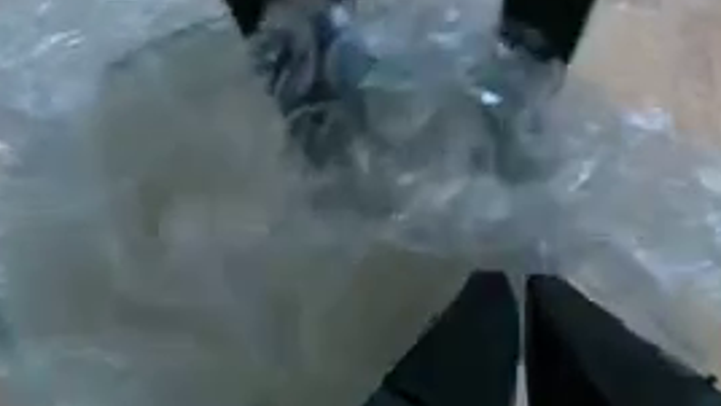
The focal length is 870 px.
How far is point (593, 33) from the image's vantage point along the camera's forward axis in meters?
0.299

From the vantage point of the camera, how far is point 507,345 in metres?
0.082

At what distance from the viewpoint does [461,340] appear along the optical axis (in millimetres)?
84

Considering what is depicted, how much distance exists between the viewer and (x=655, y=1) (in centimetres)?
30.7

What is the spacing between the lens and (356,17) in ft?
0.402

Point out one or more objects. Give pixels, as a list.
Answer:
- mug (224, 256)
- wrap (507, 224)

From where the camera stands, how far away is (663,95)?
281 millimetres

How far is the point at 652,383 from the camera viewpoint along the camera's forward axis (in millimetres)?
73
